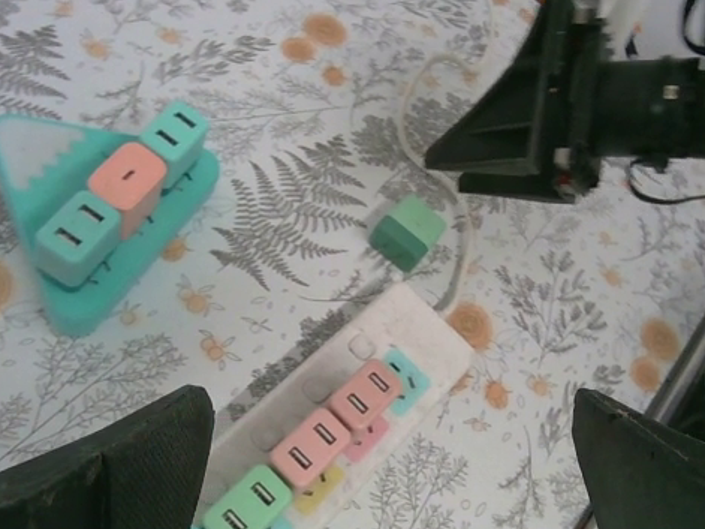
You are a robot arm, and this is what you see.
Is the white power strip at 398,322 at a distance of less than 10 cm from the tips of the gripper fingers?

no

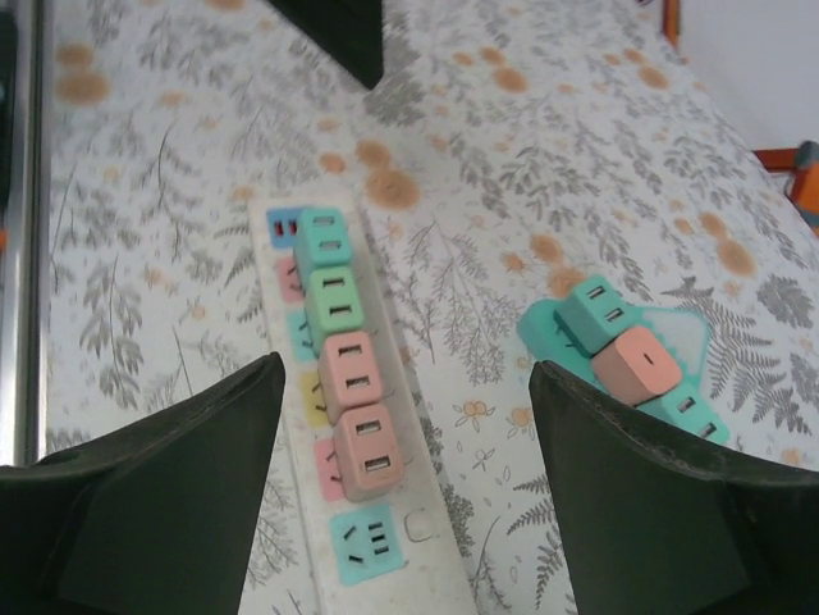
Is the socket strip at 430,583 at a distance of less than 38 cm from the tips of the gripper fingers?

yes

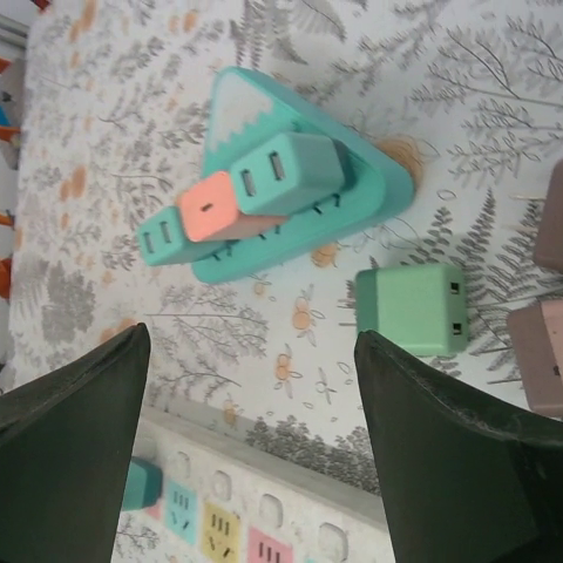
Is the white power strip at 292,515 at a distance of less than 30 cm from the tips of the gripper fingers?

yes

